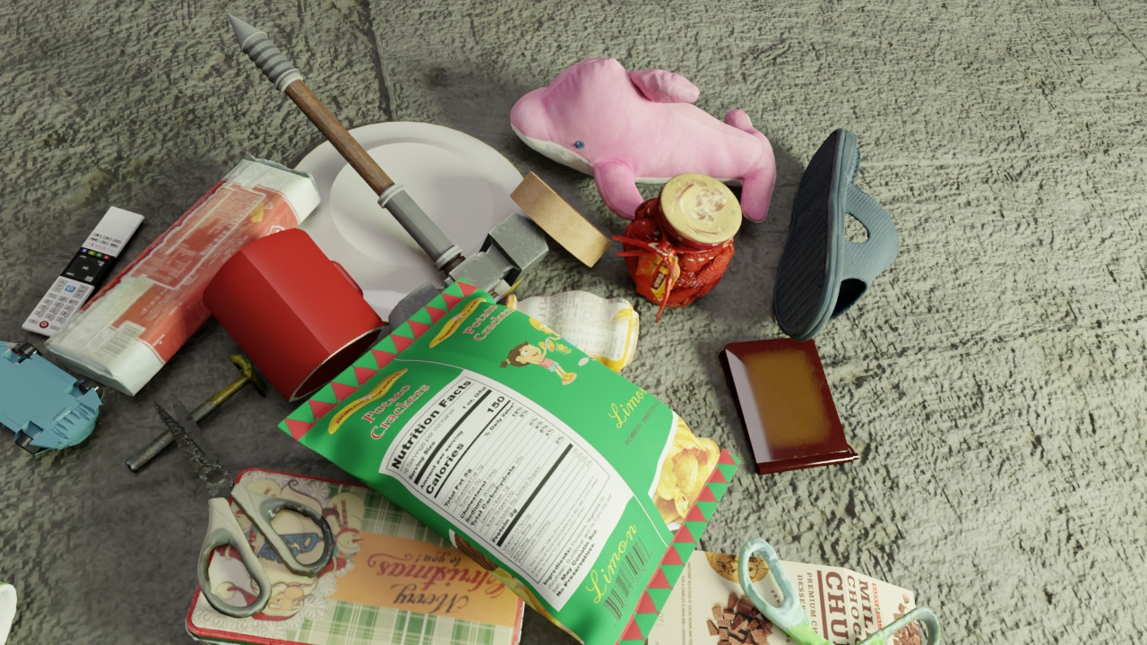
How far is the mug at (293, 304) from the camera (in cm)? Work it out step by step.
Opposite edges: (241, 248), (344, 370)
Real size parallel to the image plane ≈ 12.0 cm
Apparent size = √((344 - 241)² + (370 - 248)²) = 160 px
Focal length ≈ 820 px
Distance = focal length × real size / apparent size = 820 × 12.0 / 160 = 61.5 cm
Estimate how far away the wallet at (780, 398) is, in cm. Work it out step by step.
Opposite edges: (768, 339), (810, 467)
Real size parallel to the image plane ≈ 11.4 cm
Apparent size = √((810 - 768)² + (467 - 339)²) = 135 px
Distance = focal length × real size / apparent size = 820 × 11.4 / 135 = 69.2 cm
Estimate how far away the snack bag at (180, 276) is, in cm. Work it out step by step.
Opposite edges: (82, 375), (289, 168)
Real size parallel to the image plane ≈ 22.8 cm
Apparent size = √((289 - 82)² + (375 - 168)²) = 293 px
Distance = focal length × real size / apparent size = 820 × 22.8 / 293 = 63.8 cm
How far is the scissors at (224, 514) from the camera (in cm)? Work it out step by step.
Opposite edges: (180, 404), (232, 617)
Real size parallel to the image plane ≈ 14.2 cm
Apparent size = √((232 - 180)² + (617 - 404)²) = 219 px
Distance = focal length × real size / apparent size = 820 × 14.2 / 219 = 53.2 cm
